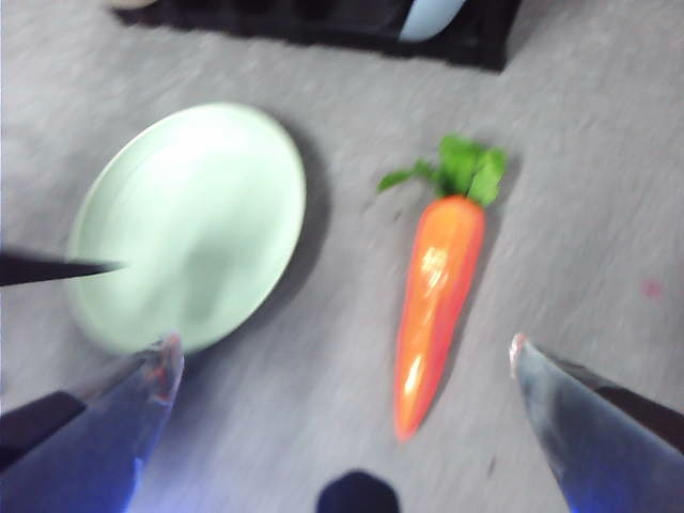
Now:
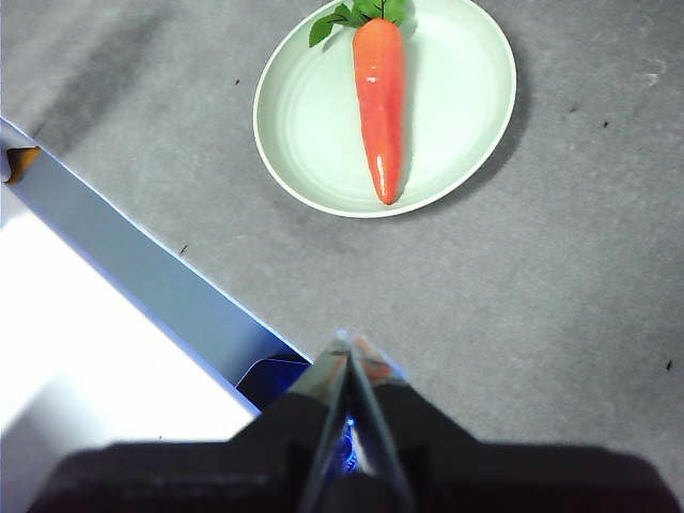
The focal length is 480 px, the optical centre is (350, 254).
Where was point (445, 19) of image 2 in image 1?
[238, 144]
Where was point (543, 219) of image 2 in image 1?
[354, 325]
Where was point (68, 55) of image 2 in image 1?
out of view
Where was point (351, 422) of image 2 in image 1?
on the gripper
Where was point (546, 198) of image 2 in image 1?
[354, 302]
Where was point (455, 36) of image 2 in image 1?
[251, 158]
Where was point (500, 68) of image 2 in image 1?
[289, 184]
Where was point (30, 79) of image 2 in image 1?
out of view
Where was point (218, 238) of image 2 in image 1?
hidden
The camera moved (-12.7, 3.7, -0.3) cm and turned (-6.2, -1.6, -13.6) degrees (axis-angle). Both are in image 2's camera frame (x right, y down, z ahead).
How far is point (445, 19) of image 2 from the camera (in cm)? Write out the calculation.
Same point in image 1: (238, 144)
Lens distortion: small
Without the rotation = (238, 144) rotated by (6.2, 1.6, 13.6) degrees = (284, 66)
Parallax in x = 284 - 445 = -161 px
Pixels from centre = 284 - 350 = -66 px
Depth = (focal length · move right - pixels from centre · move ahead) / parallax = (480 · (-12.7) - (-66) · (-0.3)) / (-161) = (-6096 - 19.8) / (-161) = -6115.8 / (-161) = 38.0 cm
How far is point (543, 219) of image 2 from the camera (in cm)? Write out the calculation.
Same point in image 1: (354, 325)
Lens distortion: small
Without the rotation = (354, 325) rotated by (6.2, 1.6, 13.6) degrees = (357, 274)
Parallax in x = 357 - 543 = -186 px
Pixels from centre = 357 - 350 = 7 px
Depth = (focal length · move right - pixels from centre · move ahead) / parallax = (480 · (-12.7) - 7 · (-0.3)) / (-186) = (-6096 - (-2.1)) / (-186) = -6093.9 / (-186) = 32.8 cm
